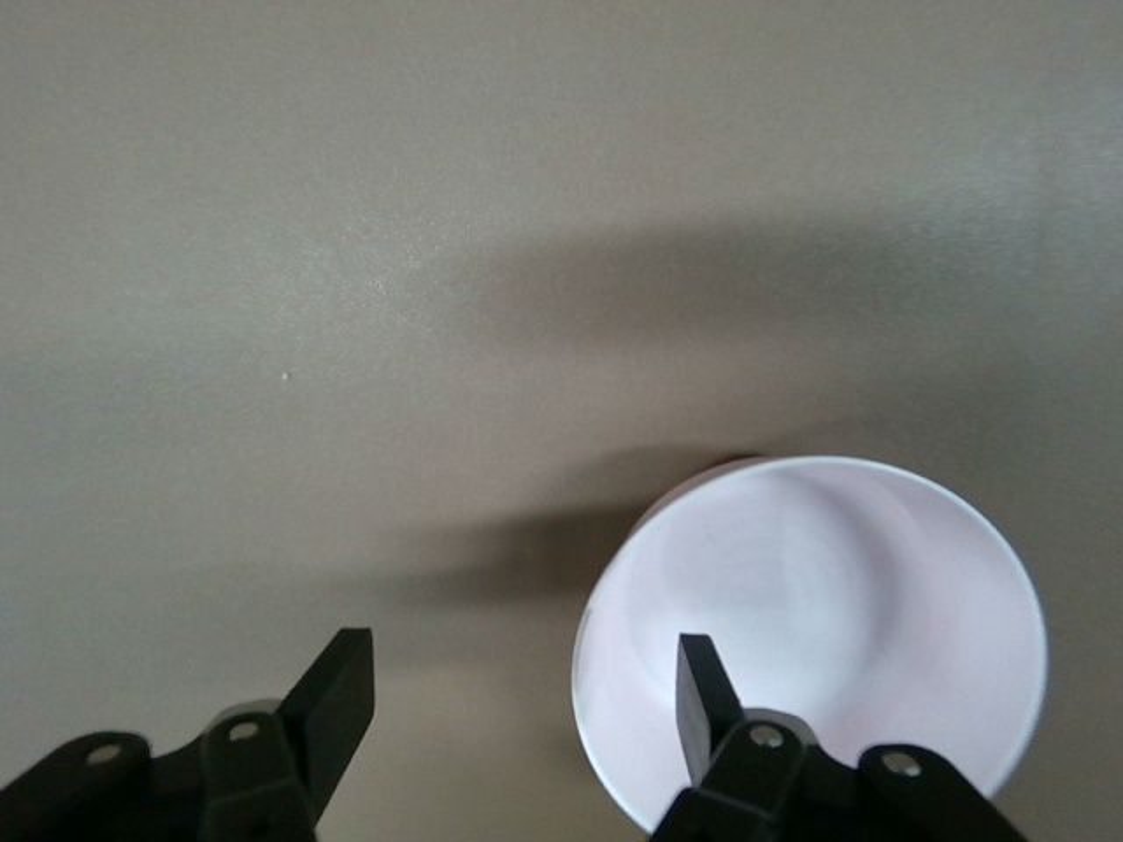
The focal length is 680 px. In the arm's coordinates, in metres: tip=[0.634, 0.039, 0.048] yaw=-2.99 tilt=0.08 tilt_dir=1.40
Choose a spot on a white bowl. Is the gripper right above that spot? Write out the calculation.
White bowl: pixel (867, 609)
Where the gripper would land: (537, 603)
Error right in the image ~ 0.100 m
Error up in the image ~ 0.000 m
Image right, in the arm's axes = (cos(yaw), sin(yaw)) = (cos(-2.99), sin(-2.99)) = (-0.989, -0.151)
Image up, in the arm's axes = (-sin(yaw), cos(yaw)) = (0.151, -0.989)
Move = error right * image right + error up * image up = 0.100 * (-0.989, -0.151) + 0.000 * (0.151, -0.989) = (-0.099, -0.015) m
Target = tip + move = (0.634, 0.039) + (-0.099, -0.015) = (0.535, 0.024) m
Distance to move = sqrt((-0.099)**2 + (-0.015)**2) = 0.100 m
Lined up (within 0.02 m)? 0.100 >= 0.02, so no
